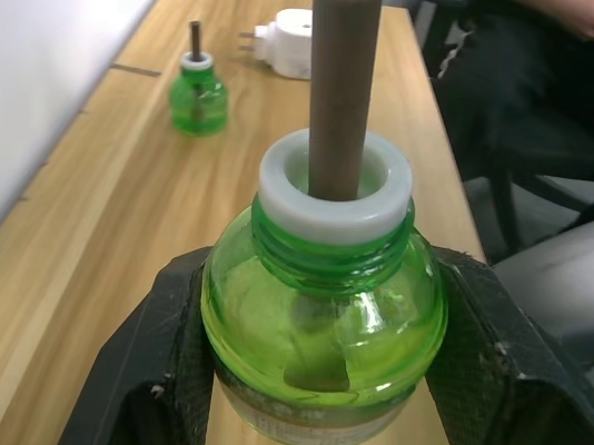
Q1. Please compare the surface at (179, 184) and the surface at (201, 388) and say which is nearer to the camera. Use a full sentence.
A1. In the depth comparison of the surface at (179, 184) and the surface at (201, 388), the closer one is the surface at (201, 388).

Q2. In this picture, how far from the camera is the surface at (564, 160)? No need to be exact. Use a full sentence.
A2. Along the camera's viewing axis, the surface at (564, 160) is 83 centimetres out.

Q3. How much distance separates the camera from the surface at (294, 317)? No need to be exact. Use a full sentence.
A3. From the lens, the surface at (294, 317) is about 7 centimetres away.

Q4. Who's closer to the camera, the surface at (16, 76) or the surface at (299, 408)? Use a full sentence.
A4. When the surface at (16, 76) and the surface at (299, 408) are compared by distance to the camera, the closer is the surface at (299, 408).

